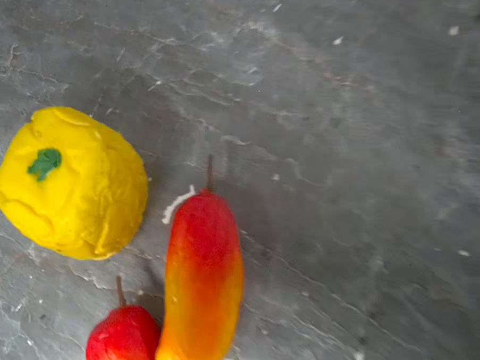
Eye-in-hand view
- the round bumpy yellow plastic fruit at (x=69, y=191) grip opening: 6.5 cm
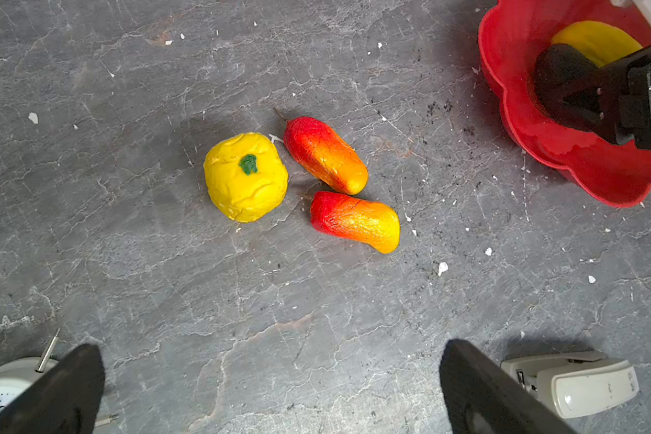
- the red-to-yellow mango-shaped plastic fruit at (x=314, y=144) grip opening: 3.8 cm
